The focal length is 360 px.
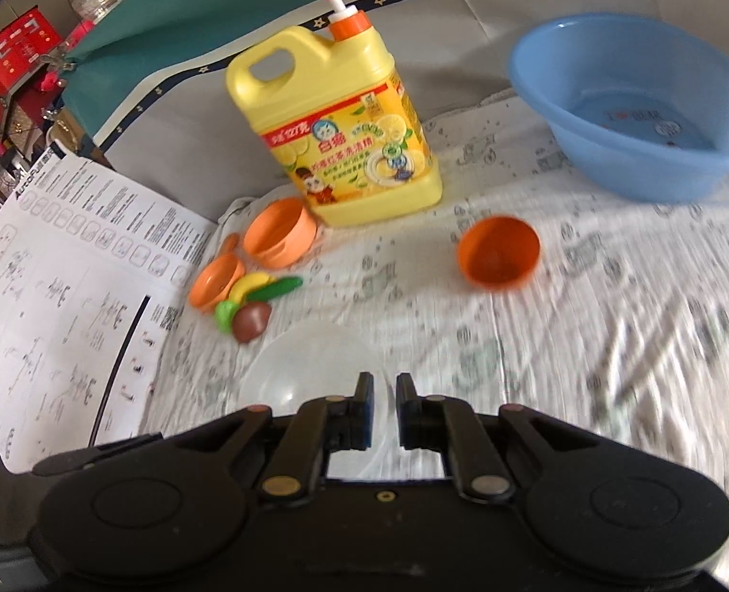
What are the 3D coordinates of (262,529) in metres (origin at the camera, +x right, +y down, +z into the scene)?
(-0.017, 0.037, 0.046)

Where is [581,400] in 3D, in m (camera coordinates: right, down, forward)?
(0.146, 0.071, 0.201)

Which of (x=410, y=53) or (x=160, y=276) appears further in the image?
(x=160, y=276)

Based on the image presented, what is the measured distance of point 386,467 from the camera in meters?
0.24

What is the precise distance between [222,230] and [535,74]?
19.93 inches

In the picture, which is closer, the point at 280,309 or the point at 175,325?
the point at 280,309

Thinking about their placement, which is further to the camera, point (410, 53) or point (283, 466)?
point (410, 53)

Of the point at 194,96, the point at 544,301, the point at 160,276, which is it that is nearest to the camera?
the point at 544,301

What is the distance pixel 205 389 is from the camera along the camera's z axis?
1.240 ft

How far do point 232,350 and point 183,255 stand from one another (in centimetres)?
31.9

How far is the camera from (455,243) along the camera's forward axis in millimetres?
318

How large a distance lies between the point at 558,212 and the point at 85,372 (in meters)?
0.66

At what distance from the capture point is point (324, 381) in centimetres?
28.1

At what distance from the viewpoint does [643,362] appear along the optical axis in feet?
0.62

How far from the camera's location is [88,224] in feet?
1.70

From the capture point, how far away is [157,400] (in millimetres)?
420

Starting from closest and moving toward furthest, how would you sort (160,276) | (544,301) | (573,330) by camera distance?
(573,330) < (544,301) < (160,276)

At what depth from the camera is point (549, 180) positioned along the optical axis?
302 millimetres

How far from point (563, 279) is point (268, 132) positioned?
29.7 cm

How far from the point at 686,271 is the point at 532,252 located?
13.9cm

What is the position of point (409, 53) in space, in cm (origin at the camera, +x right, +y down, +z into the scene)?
(5.2, -30.3, 36.8)

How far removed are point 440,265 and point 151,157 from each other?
1.958ft

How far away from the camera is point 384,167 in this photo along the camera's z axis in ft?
1.07
